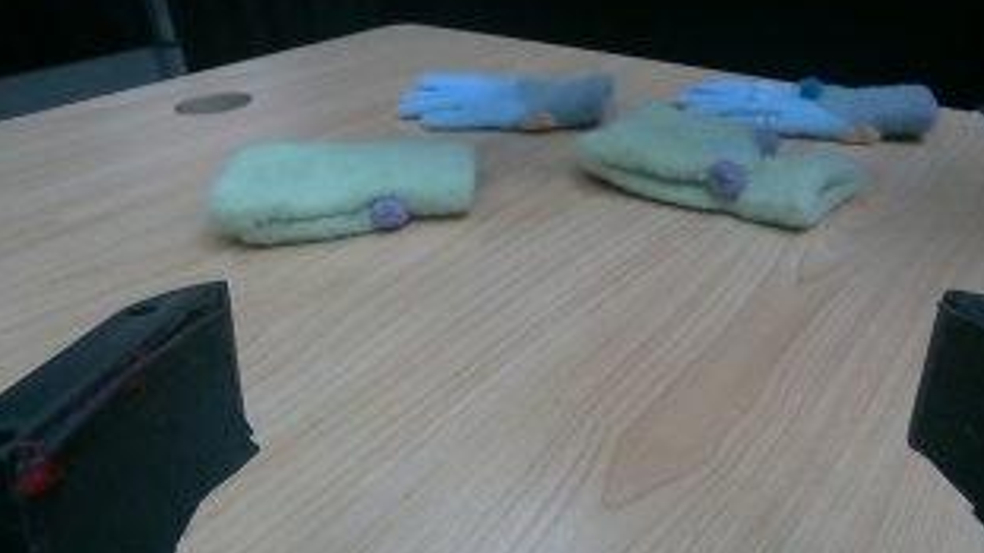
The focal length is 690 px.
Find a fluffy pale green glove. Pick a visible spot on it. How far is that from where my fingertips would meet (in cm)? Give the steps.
Where the fingertips would meet: at (571, 333), depth ≈ 11.4 cm
Fluffy pale green glove: at (697, 162), depth ≈ 29.3 cm
Ahead = object depth − fingertip depth = 29.3 − 11.4 = 17.9 cm
Right of the fingertips ≈ 6.9 cm
Down from the fingertips ≈ -6.1 cm
Distance = √(ahead² + right² + down²) = √(17.9² + 6.9² + (-6.1)²) = 20.1 cm
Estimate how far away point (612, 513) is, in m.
0.16
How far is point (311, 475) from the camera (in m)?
0.18
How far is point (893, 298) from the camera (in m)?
0.24
